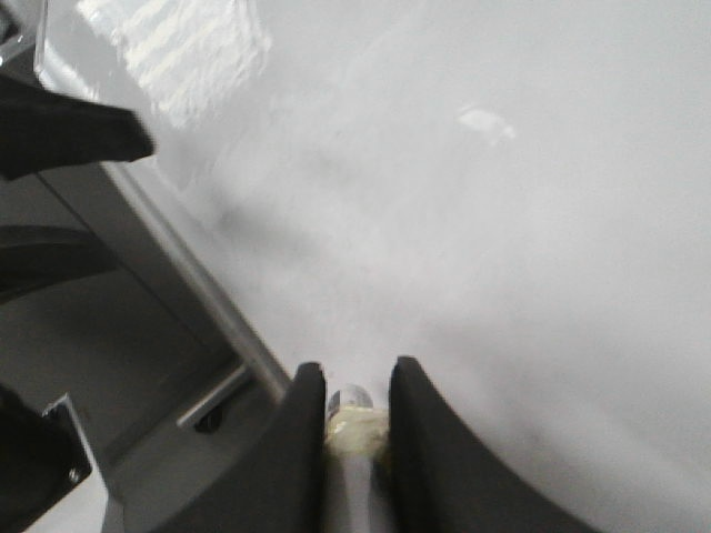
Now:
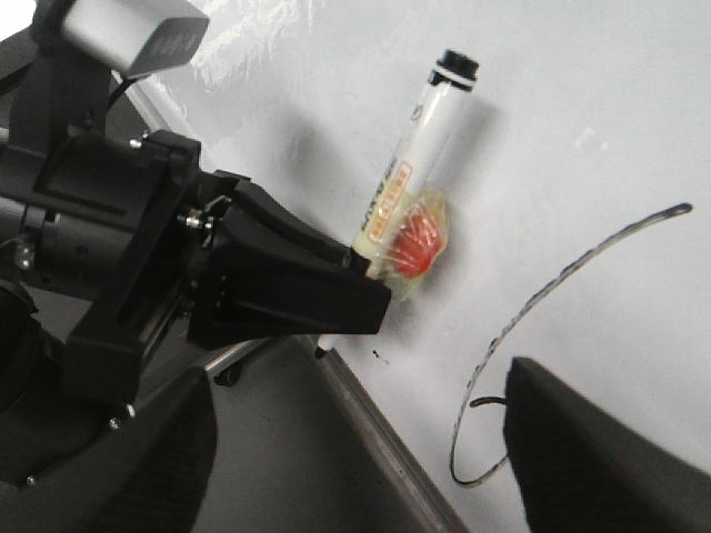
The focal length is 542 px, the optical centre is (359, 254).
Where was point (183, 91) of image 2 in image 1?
hidden
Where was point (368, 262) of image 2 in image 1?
moved
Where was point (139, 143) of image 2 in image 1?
moved
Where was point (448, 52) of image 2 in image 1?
moved
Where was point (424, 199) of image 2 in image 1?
moved
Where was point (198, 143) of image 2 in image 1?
moved
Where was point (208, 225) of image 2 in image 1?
moved
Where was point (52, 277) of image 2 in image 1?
moved
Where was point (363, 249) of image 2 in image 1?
moved
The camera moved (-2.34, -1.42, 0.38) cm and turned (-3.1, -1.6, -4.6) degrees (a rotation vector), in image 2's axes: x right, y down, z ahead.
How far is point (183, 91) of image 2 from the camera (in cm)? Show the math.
Same point in image 1: hidden, so can't triangulate
Depth by eye ~ 45.6 cm
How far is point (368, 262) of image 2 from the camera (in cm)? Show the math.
Same point in image 1: it moved, so can't triangulate
Depth by eye ~ 22.2 cm
